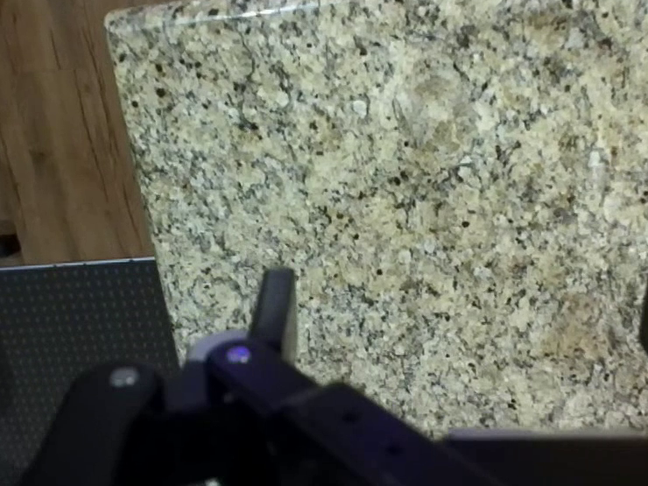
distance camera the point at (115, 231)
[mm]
1538mm

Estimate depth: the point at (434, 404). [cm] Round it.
52cm

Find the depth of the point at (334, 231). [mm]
485mm

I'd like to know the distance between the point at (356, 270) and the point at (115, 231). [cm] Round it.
117cm

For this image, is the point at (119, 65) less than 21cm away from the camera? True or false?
false

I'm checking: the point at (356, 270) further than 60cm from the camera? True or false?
false

